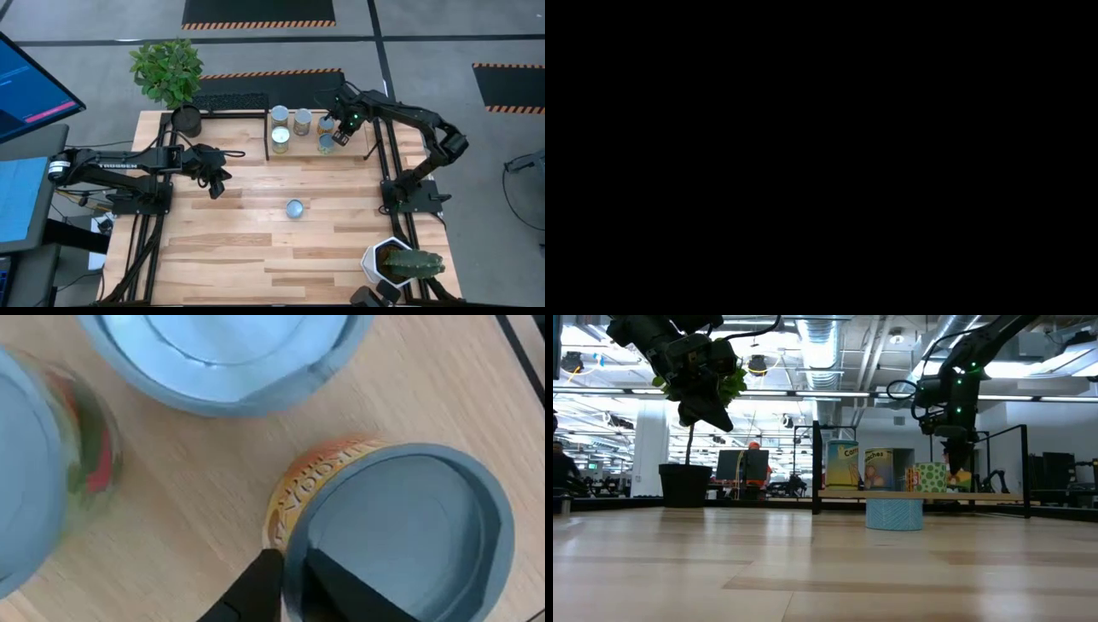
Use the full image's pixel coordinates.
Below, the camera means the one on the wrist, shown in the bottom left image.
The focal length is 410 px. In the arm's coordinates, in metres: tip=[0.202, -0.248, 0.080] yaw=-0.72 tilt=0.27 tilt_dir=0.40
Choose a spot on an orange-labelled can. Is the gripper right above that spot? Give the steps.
Orange-labelled can: at (398, 539)
Spot straight below the gripper: (268, 539)
Gap right in the picture ≈ 0.034 m
Gap up in the picture ≈ 0.006 m
Picture right, in the arm's axes = (cos(yaw), sin(yaw)) = (cos(-0.72), sin(-0.72)) = (0.752, -0.659)
Picture up, in the arm's axes = (-sin(yaw), cos(yaw)) = (0.659, 0.752)
Move = gap right × picture right + gap up × picture up = 0.034 × (0.752, -0.659) + 0.006 × (0.659, 0.752) = (0.030, -0.018) m
New position = tip + move = (0.202, -0.248) + (0.030, -0.018) = (0.232, -0.266) m
Distance to move = √(0.030² + (-0.018)²) = 0.035 m
Lined up (within 0.02 m)? 0.035 ≥ 0.02, so no
